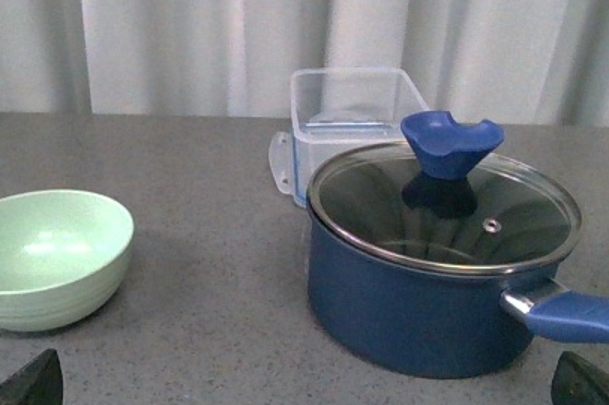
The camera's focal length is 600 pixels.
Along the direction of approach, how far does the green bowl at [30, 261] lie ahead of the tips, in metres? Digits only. 0.311
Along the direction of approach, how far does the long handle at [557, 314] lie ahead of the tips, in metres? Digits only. 0.164
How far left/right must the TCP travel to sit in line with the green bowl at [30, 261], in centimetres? left: 17.6
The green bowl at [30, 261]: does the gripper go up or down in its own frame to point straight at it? down
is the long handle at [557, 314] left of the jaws no
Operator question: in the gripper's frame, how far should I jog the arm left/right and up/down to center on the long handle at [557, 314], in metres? right: 0.148, down: 0.117
